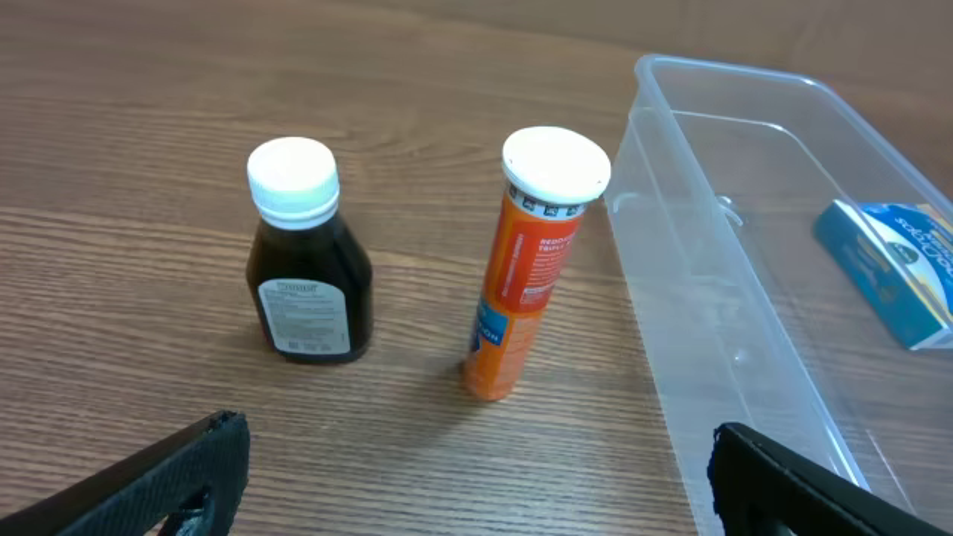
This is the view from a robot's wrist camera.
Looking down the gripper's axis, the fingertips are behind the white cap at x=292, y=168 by 9.3 cm.
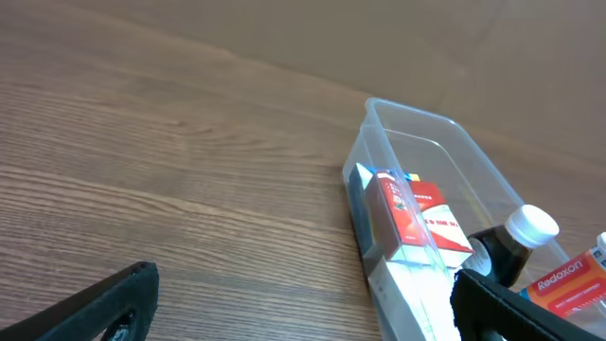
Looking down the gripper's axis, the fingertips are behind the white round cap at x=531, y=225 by 12.4 cm.
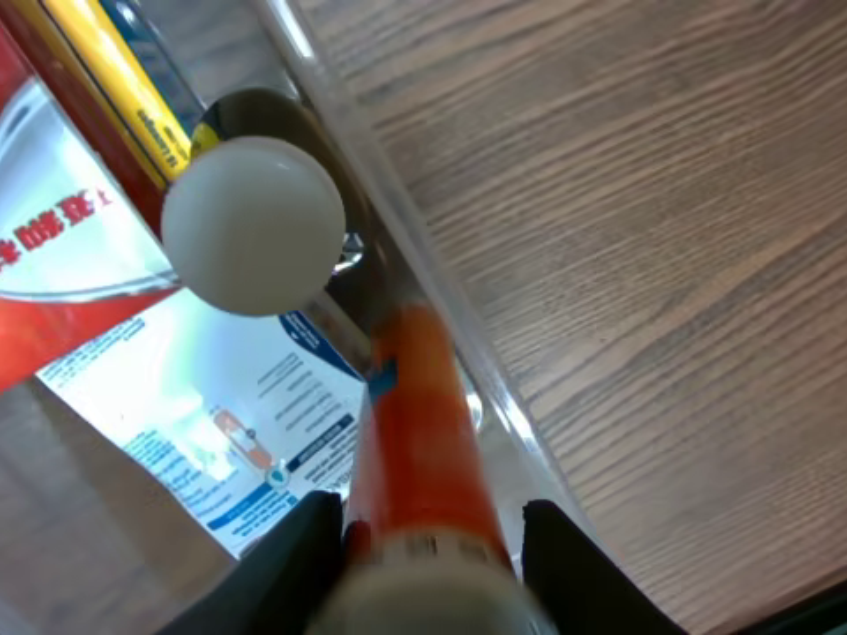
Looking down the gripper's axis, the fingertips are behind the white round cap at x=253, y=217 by 2.1 cm.
